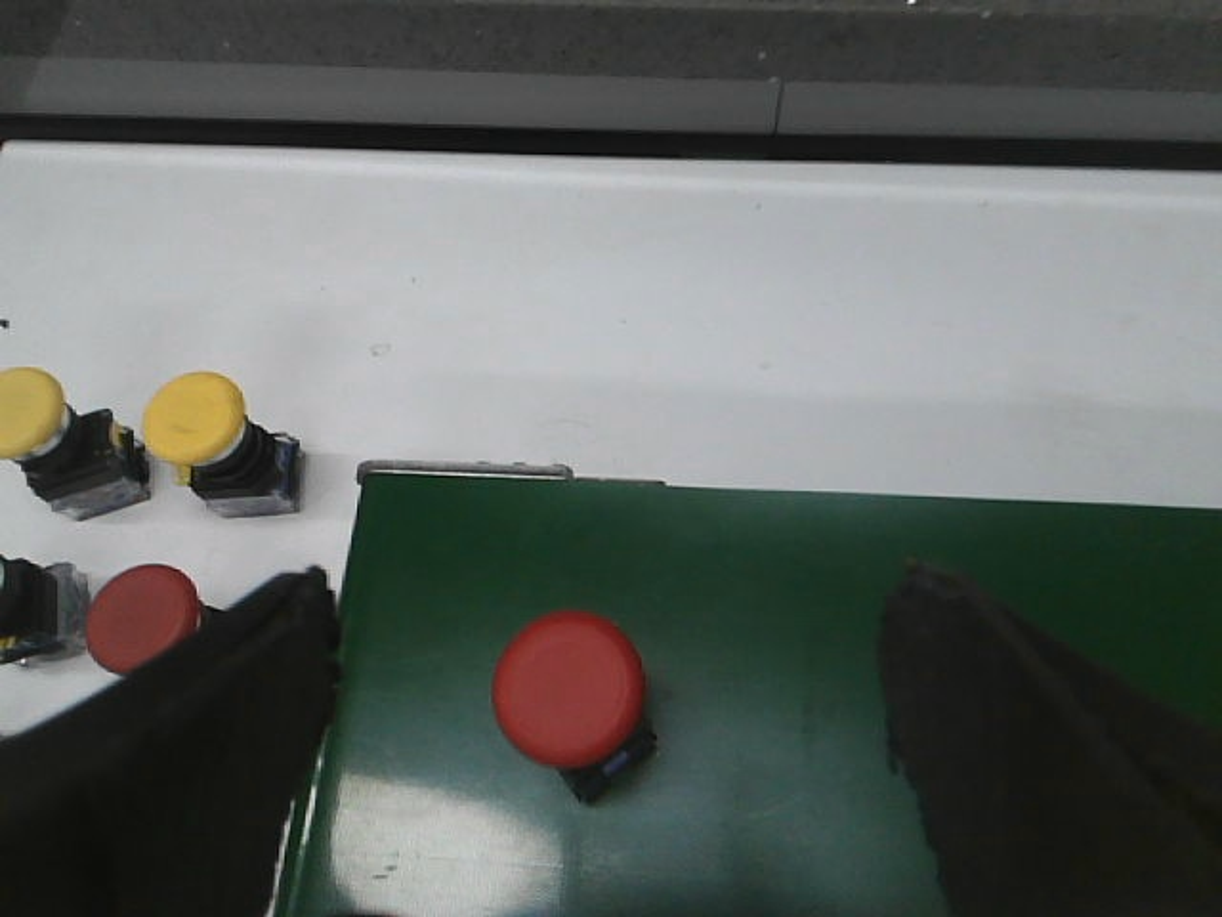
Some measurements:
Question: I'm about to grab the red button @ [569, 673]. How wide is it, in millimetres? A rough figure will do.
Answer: 39 mm

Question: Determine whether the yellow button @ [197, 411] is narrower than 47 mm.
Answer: Yep

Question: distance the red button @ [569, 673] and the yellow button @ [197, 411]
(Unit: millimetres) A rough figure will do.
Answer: 185 mm

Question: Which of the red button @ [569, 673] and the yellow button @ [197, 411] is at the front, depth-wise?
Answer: The red button

